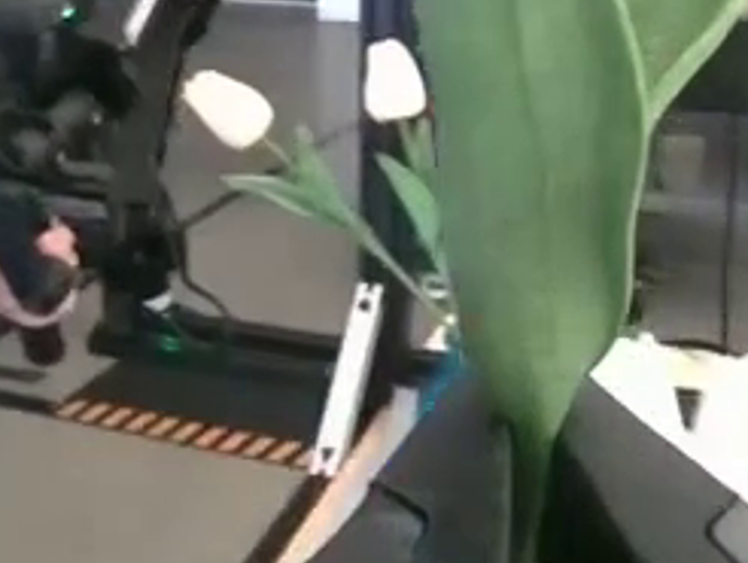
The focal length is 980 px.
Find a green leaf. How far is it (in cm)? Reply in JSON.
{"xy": [518, 10], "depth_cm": 8.4}
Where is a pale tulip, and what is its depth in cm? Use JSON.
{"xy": [229, 104], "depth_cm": 52.1}
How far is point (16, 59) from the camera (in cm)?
63.3
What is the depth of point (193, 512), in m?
1.961
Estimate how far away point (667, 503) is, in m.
0.072
